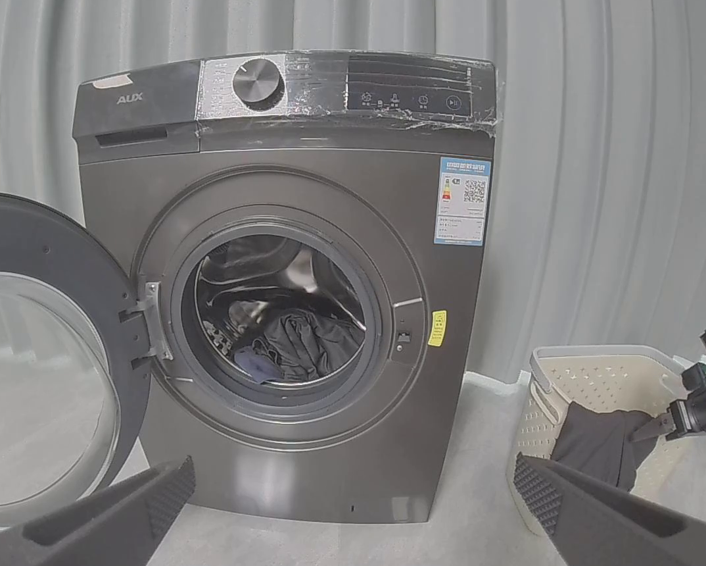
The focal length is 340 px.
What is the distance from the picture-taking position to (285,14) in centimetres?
80.0

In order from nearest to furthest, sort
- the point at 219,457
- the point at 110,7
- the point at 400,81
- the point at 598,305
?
the point at 400,81, the point at 219,457, the point at 110,7, the point at 598,305

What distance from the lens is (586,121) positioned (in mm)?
869

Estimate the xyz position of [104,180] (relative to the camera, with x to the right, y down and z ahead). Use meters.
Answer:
(-0.360, -0.150, 0.417)

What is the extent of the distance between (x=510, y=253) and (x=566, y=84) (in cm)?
55.2

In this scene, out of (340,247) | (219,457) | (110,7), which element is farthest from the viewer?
(110,7)

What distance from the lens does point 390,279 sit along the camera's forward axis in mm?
463

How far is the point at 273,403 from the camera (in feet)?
1.797

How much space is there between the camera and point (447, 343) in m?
0.483

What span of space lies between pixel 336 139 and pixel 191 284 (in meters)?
0.302

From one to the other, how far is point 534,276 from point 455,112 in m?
0.802

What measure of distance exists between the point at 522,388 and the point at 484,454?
39.1 centimetres

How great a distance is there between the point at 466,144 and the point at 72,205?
1212 millimetres

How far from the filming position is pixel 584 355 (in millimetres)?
692

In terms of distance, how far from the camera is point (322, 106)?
0.378 meters

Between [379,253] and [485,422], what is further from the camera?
[485,422]

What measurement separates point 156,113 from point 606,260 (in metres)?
1.306

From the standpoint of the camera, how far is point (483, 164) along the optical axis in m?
0.403

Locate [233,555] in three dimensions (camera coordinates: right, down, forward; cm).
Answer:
(-23.7, 54.2, 54.4)

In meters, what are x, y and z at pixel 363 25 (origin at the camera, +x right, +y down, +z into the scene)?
(0.032, -0.719, 0.822)

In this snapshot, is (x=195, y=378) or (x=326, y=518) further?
(x=326, y=518)

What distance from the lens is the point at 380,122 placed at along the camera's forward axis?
1.266 feet

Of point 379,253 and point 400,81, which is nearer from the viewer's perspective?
point 400,81
